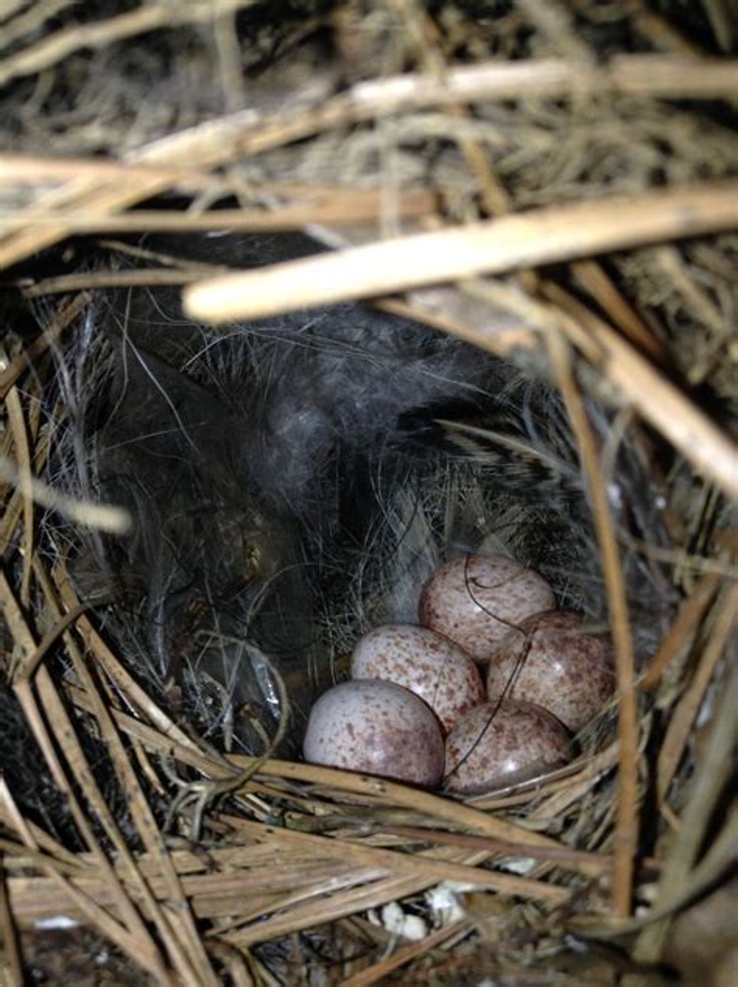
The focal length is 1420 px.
Of the pair the speckled egg seen at 376,732 and the spot at 698,593, the one farther out is the speckled egg seen at 376,732.
The depth of the clutch of eggs seen at 453,690 is 18.4 cm.
The nearer to the camera, of the spot at 628,377 and the spot at 164,634, is the spot at 628,377.
By my estimate, the spot at 386,715 is 17.3 cm from the camera.
